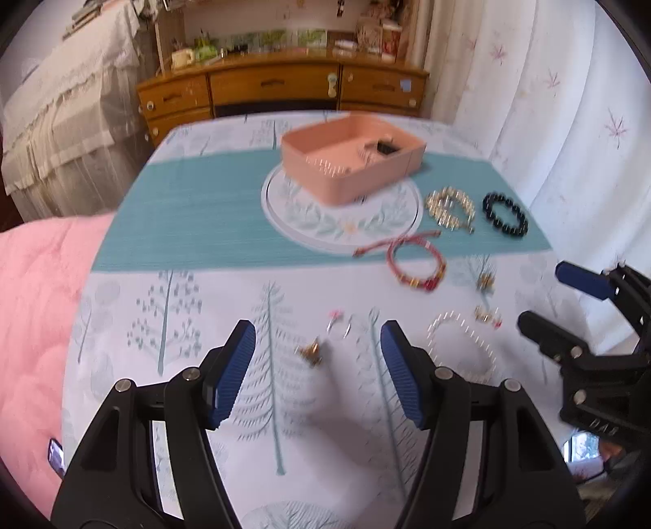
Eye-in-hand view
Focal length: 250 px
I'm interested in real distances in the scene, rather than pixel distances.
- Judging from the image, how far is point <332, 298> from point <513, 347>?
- 0.198m
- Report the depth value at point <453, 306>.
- 0.215m, roughly.
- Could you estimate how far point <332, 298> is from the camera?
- I'd say 0.219m.
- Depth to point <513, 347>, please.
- I'd estimate 0.185m.
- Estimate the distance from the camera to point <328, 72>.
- Estimated at 0.728m.
